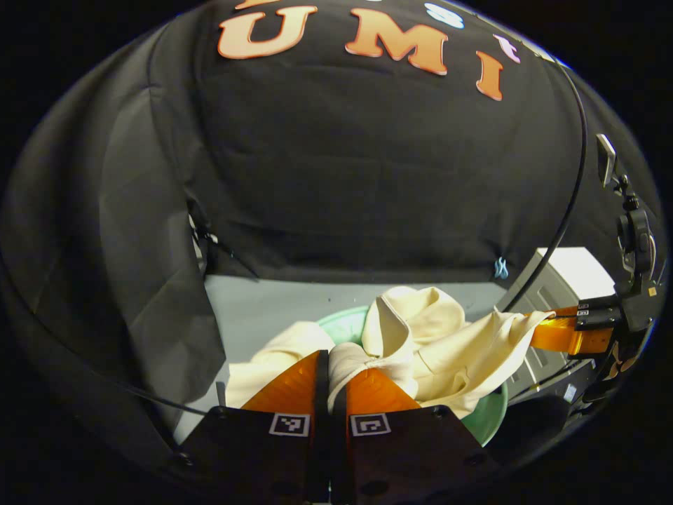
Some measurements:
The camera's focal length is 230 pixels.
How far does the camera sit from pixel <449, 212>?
Roughly 35.2 inches.
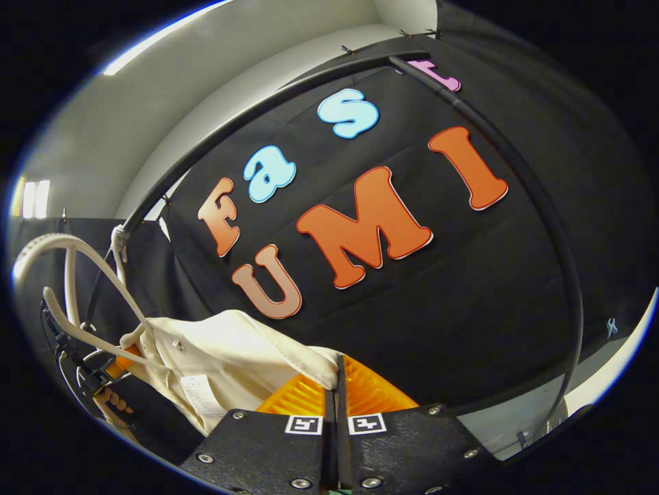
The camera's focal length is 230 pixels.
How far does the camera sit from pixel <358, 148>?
Roughly 28.0 inches.
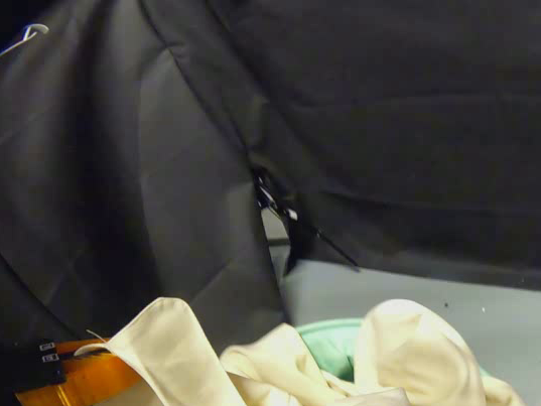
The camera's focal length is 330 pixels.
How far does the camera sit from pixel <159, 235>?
Roughly 37.1 inches.
